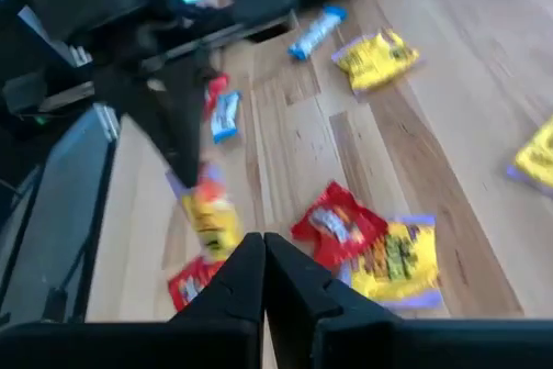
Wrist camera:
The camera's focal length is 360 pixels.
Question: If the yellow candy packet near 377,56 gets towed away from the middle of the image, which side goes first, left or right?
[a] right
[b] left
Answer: [a] right

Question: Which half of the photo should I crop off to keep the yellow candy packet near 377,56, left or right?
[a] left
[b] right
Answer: [a] left

